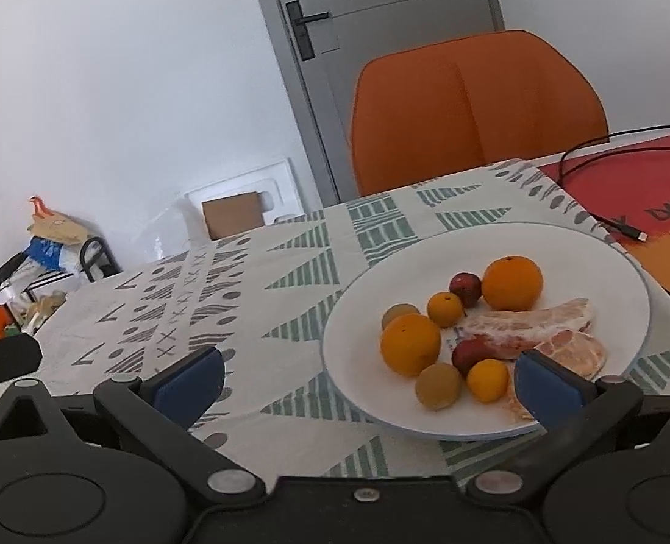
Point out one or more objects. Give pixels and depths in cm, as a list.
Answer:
- plate [585,259]: 28.1 cm
- big orange [410,343]: 27.0 cm

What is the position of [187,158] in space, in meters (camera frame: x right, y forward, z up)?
(-0.605, 1.743, 0.451)

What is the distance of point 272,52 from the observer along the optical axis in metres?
1.560

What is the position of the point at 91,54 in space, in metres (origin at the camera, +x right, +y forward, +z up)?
(-1.018, 1.516, 0.864)

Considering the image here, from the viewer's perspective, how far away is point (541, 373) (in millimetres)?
106

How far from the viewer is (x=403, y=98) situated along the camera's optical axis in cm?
75.8

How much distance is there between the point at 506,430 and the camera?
0.609 ft

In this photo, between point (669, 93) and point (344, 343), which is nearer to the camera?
point (344, 343)

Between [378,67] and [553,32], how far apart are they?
811mm

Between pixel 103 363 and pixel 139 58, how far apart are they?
156.5cm

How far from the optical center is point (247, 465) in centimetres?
26.0

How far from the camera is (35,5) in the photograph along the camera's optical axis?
1380 mm

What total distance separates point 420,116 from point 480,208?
0.370 m

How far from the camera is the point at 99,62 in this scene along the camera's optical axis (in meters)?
1.535

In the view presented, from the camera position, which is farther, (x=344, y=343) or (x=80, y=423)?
(x=344, y=343)

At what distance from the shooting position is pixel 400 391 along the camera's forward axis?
0.266 metres

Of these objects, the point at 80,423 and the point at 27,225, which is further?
the point at 27,225

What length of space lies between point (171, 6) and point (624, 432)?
6.128ft
